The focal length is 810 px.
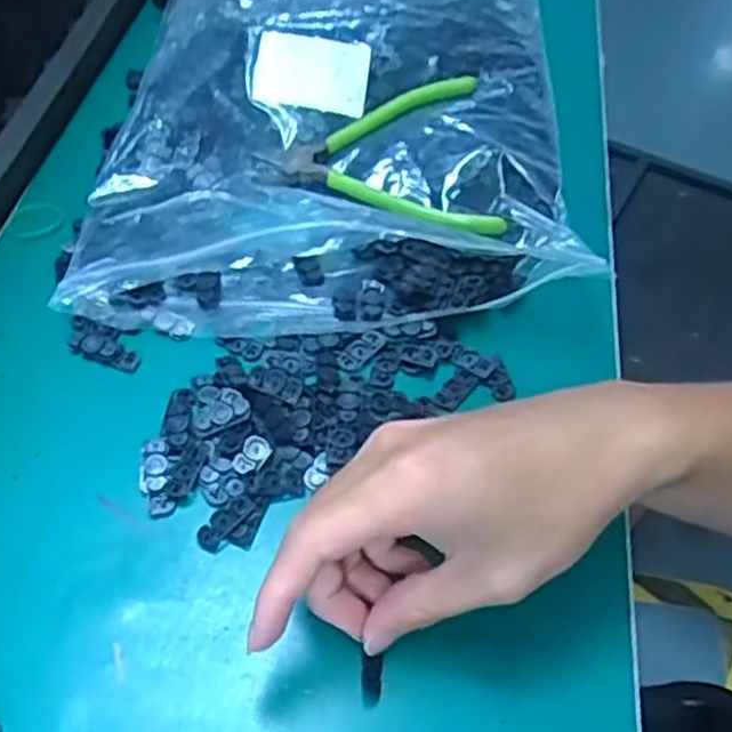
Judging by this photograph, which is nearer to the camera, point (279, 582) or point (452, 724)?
point (279, 582)

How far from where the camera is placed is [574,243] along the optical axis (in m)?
0.45

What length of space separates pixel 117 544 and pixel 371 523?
135mm

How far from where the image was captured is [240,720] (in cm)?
30.2

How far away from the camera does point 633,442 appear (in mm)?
299

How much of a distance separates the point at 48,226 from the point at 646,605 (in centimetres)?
93.9

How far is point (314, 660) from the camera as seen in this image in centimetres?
31.6

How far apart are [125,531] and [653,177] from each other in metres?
0.92

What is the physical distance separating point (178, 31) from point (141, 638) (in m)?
0.40

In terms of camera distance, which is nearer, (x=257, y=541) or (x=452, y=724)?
(x=452, y=724)

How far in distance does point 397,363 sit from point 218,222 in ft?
0.40

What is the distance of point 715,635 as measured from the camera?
3.550 feet

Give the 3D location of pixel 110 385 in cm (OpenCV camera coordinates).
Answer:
(-12.7, 1.0, 39.7)

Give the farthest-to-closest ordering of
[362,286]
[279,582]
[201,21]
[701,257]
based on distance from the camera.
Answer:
[701,257]
[201,21]
[362,286]
[279,582]

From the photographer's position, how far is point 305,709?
0.31 meters

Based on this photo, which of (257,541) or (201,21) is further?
(201,21)

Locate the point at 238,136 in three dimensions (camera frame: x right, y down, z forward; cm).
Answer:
(-7.8, -13.9, 50.2)

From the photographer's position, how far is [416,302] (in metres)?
0.43

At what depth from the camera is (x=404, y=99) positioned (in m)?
0.50

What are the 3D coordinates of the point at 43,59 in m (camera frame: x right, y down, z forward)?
(-0.218, -0.207, 0.553)

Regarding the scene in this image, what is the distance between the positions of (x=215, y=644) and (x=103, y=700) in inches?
1.89

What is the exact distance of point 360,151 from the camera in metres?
0.50

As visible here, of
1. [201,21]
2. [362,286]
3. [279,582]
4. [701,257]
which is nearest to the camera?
[279,582]
